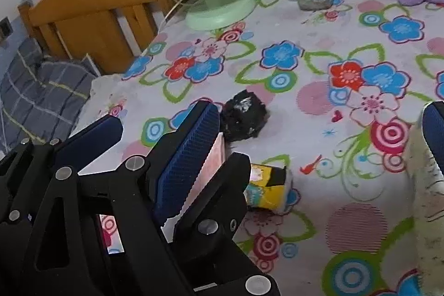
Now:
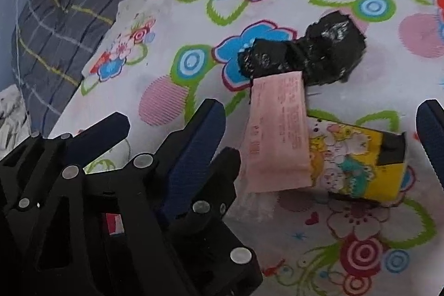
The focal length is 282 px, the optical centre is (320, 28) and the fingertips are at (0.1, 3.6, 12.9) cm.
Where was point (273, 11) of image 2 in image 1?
[209, 90]
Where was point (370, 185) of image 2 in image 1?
[262, 198]
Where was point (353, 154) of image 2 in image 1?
[252, 181]
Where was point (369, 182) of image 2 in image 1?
[261, 197]
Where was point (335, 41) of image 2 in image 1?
[243, 111]
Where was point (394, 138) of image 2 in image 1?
[279, 170]
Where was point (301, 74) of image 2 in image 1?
[222, 134]
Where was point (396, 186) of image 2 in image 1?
[280, 200]
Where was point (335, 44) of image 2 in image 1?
[243, 113]
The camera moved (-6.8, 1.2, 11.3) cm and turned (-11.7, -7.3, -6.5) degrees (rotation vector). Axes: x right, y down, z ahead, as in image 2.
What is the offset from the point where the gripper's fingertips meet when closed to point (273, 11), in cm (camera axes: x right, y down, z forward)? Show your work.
Match in image 1: (209, 90)
Lens distortion: too large to triangulate
Depth ≈ 31.8 cm
Right of the camera = (x - centre x) × depth / focal length = (273 - 320) × 31.8 / 282 = -5.3 cm
Down from the camera = (y - centre y) × depth / focal length = (11 - 28) × 31.8 / 282 = -1.9 cm
Offset = (right, down, depth) - fingertips = (-5.3, -1.9, 31.8) - (0.1, 3.6, 12.9) = (-5.4, -5.5, 18.9) cm
Is that point where the fingertips would close? no
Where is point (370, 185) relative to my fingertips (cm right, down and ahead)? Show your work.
Match in image 1: (262, 198)
Lens distortion: too large to triangulate
Depth ≈ 14.7 cm
Right of the camera ≈ 3.0 cm
Down from the camera ≈ 9.3 cm
Offset = (right, down, depth) - fingertips = (3.0, 9.3, 14.7) - (0.1, 3.6, 12.9) = (2.9, 5.7, 1.8) cm
Is that point where the fingertips would close? no
